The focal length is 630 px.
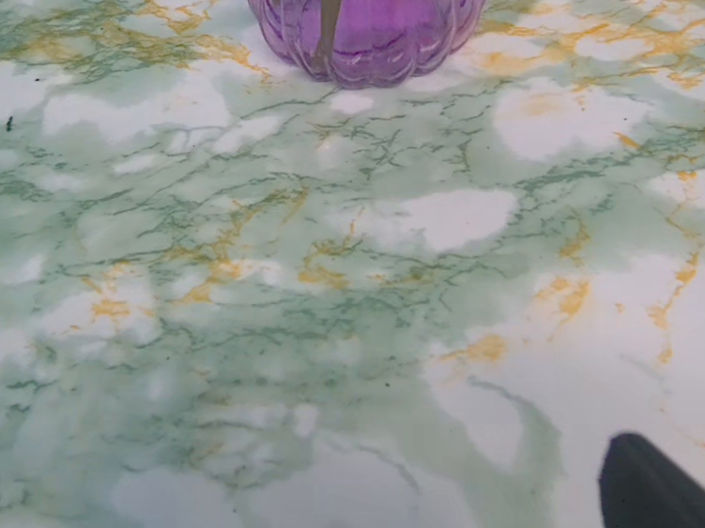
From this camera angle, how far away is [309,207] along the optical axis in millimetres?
233

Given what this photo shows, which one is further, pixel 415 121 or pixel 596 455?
pixel 415 121

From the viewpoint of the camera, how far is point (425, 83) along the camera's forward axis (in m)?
0.27

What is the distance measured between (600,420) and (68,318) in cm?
16.5

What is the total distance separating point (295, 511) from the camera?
0.602ft

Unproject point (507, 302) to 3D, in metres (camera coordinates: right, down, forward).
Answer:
(0.048, 0.008, 0.214)

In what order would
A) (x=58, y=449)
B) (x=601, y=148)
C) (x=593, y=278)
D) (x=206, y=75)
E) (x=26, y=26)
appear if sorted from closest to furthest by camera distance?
(x=58, y=449) < (x=593, y=278) < (x=601, y=148) < (x=206, y=75) < (x=26, y=26)

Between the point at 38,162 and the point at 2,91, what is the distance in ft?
0.18

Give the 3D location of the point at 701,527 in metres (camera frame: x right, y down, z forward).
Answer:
(0.043, 0.030, 0.095)

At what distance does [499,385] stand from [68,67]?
225 mm

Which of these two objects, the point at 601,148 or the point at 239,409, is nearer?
the point at 239,409

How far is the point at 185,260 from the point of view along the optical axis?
22.2 cm

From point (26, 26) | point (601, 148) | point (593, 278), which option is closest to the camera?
point (593, 278)

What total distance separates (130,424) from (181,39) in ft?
0.56

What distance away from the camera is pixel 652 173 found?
239mm

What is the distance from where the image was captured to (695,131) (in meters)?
0.25

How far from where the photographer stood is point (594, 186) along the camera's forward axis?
0.778 feet

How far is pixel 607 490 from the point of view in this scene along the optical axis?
4.47 inches

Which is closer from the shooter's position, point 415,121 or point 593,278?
point 593,278

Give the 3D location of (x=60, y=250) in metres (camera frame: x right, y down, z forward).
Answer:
(-0.107, -0.005, 0.225)

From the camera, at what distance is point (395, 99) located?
0.858 feet

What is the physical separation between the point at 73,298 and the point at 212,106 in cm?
9.5
